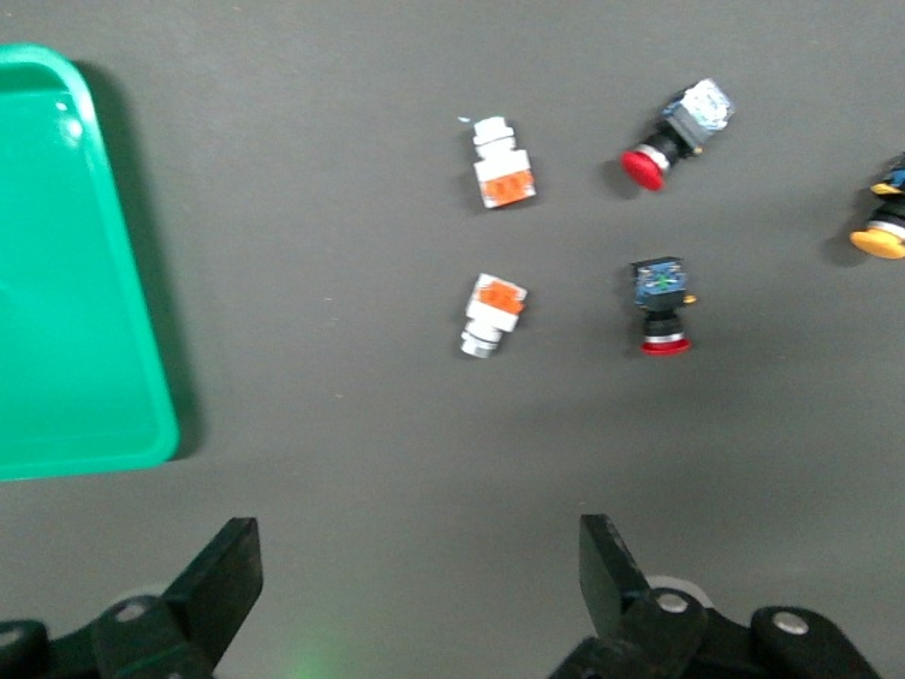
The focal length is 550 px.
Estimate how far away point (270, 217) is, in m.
0.44
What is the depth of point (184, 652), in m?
0.09
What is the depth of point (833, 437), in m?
0.49
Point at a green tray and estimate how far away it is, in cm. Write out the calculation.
Pixel: (86, 406)
Edge pixels: (89, 94), (89, 471)
Apparent span = 471 − 94 = 377 px
Real span ≈ 30.9 cm
Depth = focal length × real span ÷ apparent span = 550 × 30.9 ÷ 377 = 45.1 cm
